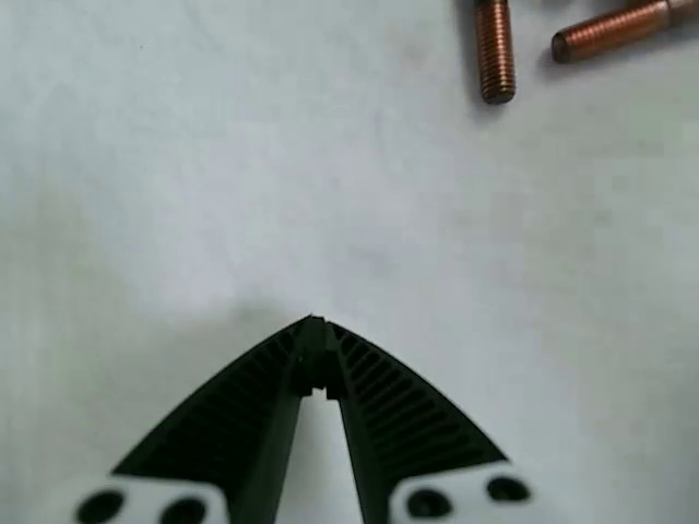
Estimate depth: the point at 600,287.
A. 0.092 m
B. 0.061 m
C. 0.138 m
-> C
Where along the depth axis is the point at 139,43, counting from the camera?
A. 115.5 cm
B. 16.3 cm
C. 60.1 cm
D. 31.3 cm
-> B
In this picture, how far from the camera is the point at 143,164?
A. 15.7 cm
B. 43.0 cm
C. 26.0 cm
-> A
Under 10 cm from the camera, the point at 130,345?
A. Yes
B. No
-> B
